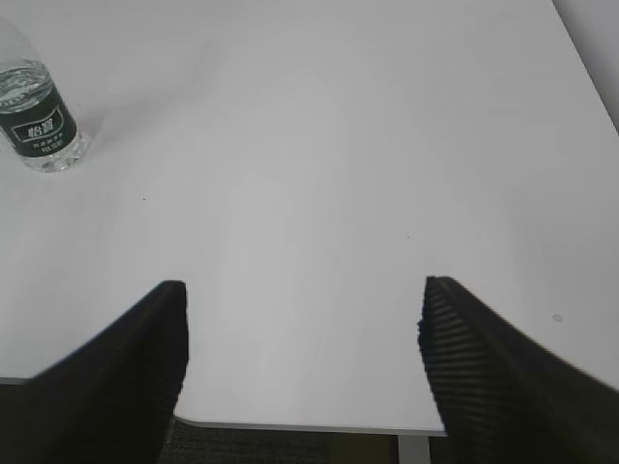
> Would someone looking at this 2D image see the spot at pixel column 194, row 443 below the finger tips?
Yes.
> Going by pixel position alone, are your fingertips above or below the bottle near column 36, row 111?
In the picture, the fingertips are below the bottle near column 36, row 111.
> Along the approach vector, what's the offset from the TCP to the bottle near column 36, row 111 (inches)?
Around 11.2 inches to go.
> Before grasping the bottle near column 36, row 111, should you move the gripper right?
no
